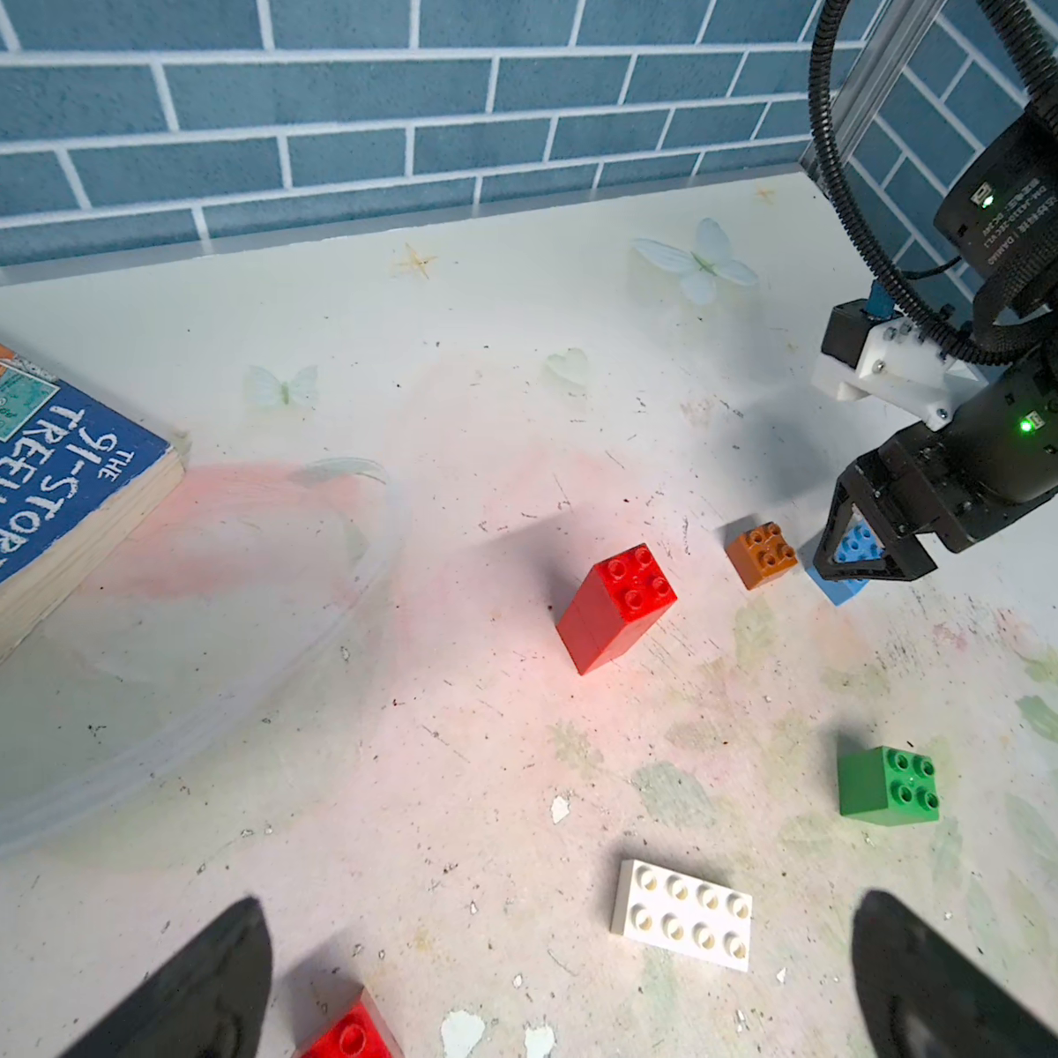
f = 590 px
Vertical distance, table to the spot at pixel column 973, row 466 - 13.7 cm
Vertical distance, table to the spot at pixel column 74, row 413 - 2.5 cm
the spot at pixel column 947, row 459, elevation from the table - 12.8 cm
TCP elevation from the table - 21.3 cm
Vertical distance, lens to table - 31.8 cm
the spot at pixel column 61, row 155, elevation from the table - 4.2 cm
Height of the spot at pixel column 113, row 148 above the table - 4.3 cm
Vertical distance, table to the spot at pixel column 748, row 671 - 0.0 cm
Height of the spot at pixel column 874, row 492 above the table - 10.3 cm
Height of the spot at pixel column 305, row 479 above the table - 0.0 cm
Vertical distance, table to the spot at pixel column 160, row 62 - 8.6 cm
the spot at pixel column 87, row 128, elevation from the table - 5.5 cm
